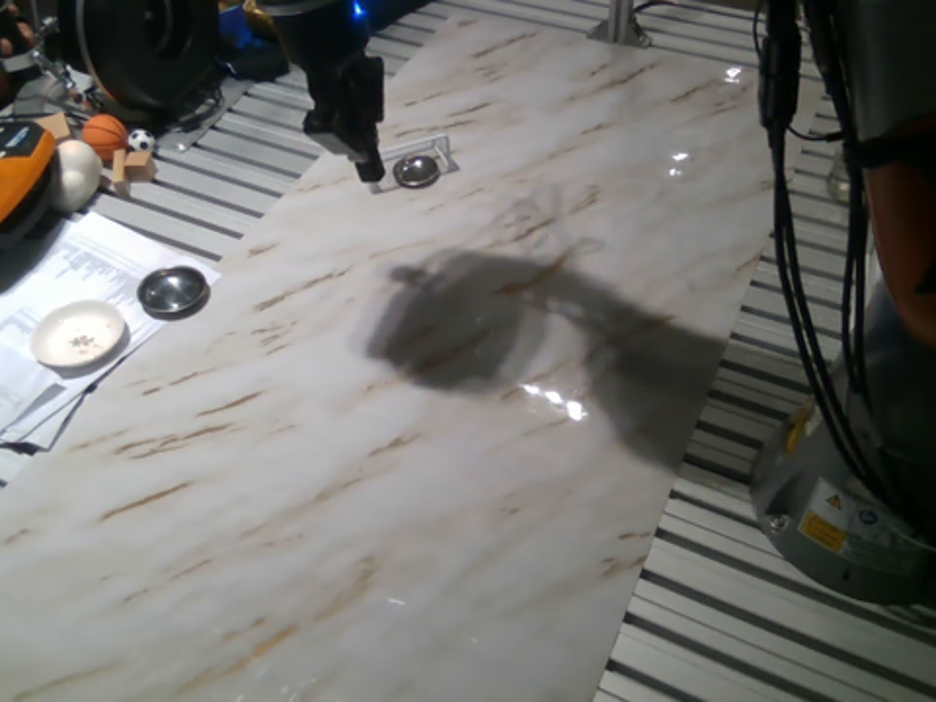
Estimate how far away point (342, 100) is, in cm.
76.6
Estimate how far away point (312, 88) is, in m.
0.752
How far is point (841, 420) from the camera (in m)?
0.696
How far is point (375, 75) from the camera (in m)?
0.822
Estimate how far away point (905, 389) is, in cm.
66.6
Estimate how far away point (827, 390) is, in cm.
70.9
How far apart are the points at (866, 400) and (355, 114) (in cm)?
48.0
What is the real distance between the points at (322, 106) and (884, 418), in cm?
50.9
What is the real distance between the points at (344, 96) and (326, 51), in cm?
4.7
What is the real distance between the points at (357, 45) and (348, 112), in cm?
6.1
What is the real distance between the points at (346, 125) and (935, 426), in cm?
53.6
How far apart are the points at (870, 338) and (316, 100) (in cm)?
48.5
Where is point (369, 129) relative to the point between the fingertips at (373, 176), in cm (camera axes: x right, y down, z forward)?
0.0, -3.7, -2.9
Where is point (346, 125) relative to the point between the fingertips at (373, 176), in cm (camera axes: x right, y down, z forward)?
-1.7, -3.4, -5.5
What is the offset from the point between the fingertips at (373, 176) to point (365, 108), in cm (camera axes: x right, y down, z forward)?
-0.2, -5.3, -4.3
